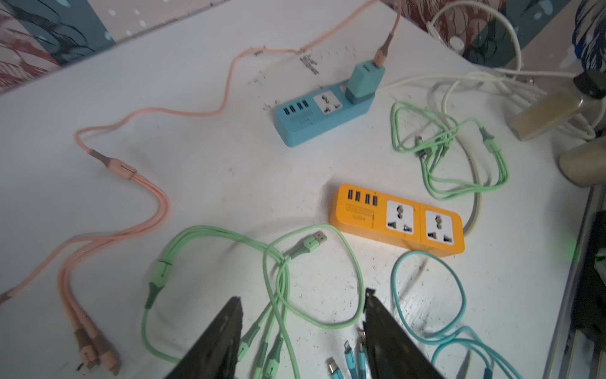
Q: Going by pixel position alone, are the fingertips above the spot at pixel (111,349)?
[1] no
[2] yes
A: 2
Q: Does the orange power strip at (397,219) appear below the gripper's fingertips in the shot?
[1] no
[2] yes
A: 1
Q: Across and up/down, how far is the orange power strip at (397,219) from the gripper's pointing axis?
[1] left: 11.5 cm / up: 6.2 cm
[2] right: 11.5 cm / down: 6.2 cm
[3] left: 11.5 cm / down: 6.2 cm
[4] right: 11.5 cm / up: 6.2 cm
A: 2
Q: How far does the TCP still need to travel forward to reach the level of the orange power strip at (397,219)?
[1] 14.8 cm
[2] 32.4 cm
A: 1
